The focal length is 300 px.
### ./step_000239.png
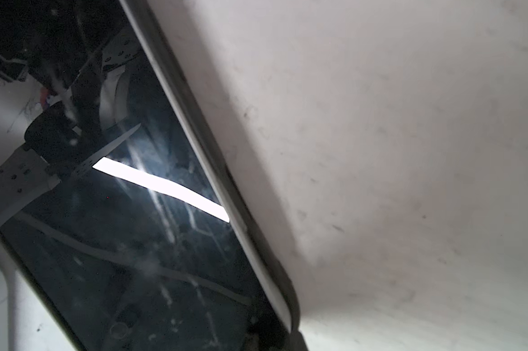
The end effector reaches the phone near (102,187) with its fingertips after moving 41 millimeters left, 50 millimeters up and 5 millimeters forward.
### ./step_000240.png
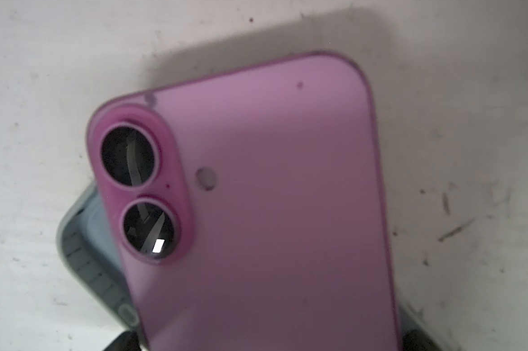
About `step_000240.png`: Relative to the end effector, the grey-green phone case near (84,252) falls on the left.
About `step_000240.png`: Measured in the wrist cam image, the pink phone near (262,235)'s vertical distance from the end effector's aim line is 41 millimeters up.
